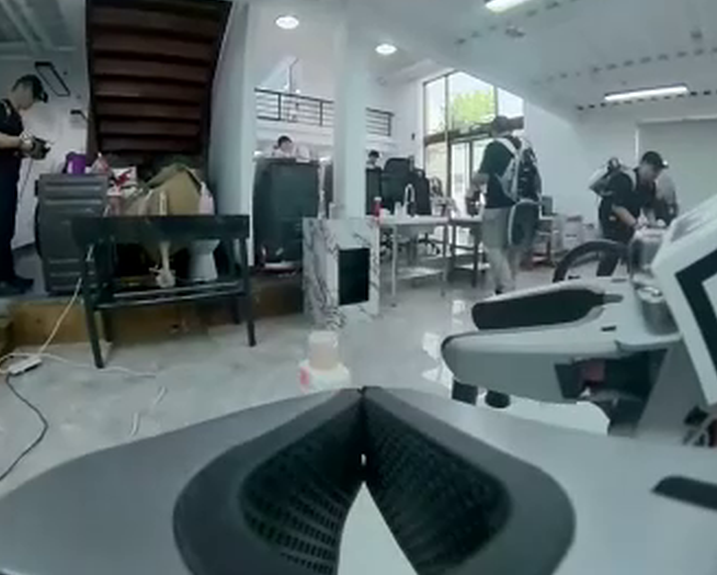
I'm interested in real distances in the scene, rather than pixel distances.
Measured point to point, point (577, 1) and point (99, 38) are 15.2 ft apart.
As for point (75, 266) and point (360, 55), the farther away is point (360, 55).
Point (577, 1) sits 7.0 ft from the camera.
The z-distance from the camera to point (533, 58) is 11.6 ft.
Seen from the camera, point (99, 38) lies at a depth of 6.8 ft.
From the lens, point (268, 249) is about 9.5 ft away.
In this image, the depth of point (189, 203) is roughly 7.0 ft.
